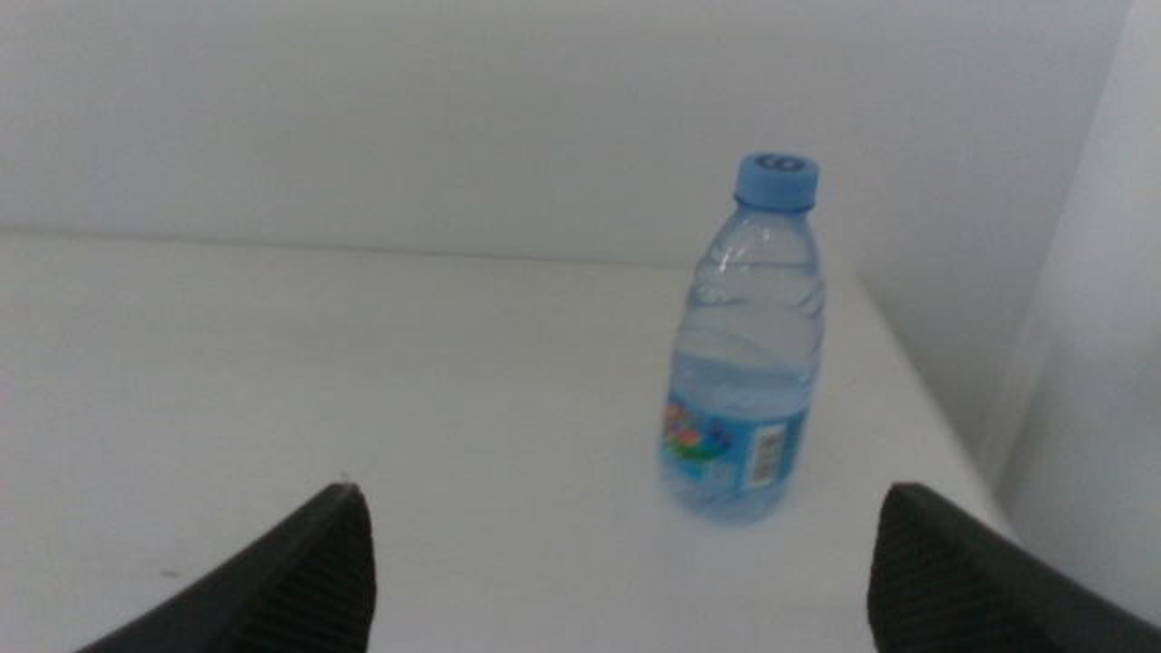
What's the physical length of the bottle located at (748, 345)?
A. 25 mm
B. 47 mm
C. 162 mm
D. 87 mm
C. 162 mm
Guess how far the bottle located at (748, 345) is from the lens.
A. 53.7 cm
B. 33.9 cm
B. 33.9 cm
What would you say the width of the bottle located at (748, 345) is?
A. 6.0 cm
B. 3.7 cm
A. 6.0 cm
